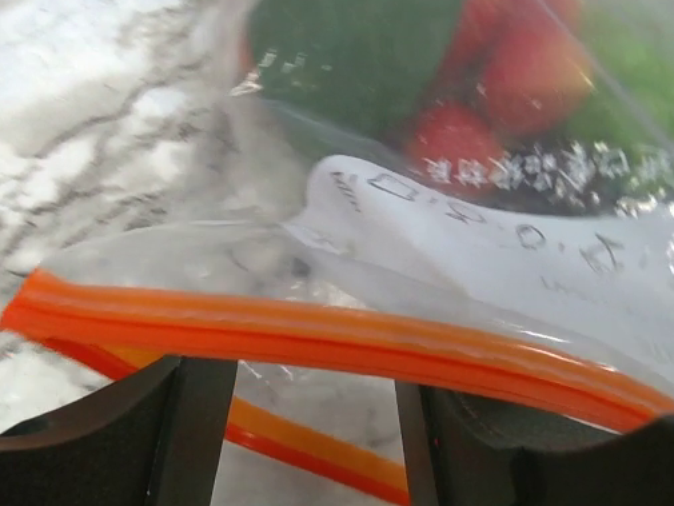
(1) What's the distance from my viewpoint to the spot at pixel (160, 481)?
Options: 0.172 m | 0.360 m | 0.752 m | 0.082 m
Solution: 0.082 m
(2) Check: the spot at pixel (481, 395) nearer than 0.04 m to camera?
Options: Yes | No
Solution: No
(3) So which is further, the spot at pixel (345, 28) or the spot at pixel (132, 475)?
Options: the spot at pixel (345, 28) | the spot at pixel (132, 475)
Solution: the spot at pixel (345, 28)
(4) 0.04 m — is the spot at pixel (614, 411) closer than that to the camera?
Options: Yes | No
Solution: No
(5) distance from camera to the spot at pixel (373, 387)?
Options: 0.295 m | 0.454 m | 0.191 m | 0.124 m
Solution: 0.191 m
